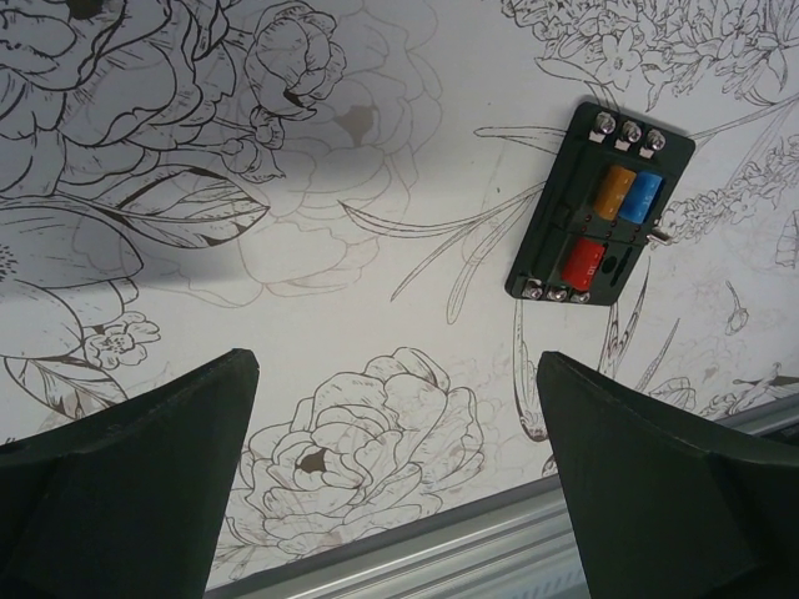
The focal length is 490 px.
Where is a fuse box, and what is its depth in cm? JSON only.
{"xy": [599, 206], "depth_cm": 18.5}
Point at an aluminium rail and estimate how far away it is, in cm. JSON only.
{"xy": [499, 549], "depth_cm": 34.5}
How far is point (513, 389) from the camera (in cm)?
26.2
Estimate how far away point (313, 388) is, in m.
0.21
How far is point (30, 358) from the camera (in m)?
0.16
